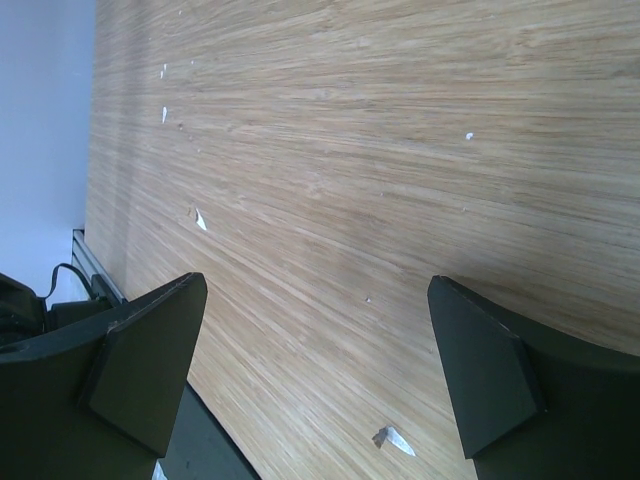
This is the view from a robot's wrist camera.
camera range to the small pale scrap at <390, 434>: 0.170m
the small pale scrap at <390, 434> L/R: right
